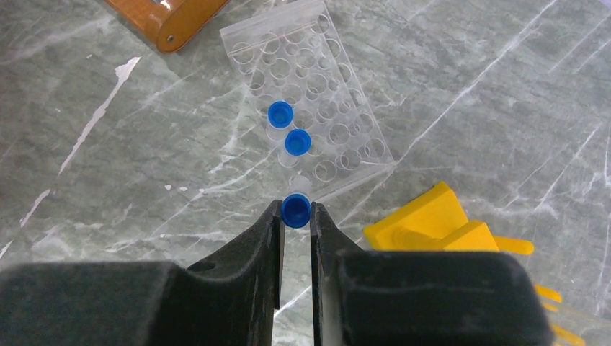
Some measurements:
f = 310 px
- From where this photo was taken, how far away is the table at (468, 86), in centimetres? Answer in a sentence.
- Seen from the camera, the table at (468, 86) lies at a depth of 26.7 cm.
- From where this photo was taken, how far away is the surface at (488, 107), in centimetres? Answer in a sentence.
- Seen from the camera, the surface at (488, 107) lies at a depth of 26.8 cm.
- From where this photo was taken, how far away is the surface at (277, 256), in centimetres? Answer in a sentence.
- Seen from the camera, the surface at (277, 256) lies at a depth of 11.1 cm.
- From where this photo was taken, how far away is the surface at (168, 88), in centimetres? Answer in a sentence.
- Seen from the camera, the surface at (168, 88) lies at a depth of 23.2 cm.
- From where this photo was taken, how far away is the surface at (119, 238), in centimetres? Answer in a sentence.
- Seen from the camera, the surface at (119, 238) lies at a depth of 22.3 cm.
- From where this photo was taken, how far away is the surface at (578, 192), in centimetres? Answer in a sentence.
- Seen from the camera, the surface at (578, 192) lies at a depth of 27.7 cm.
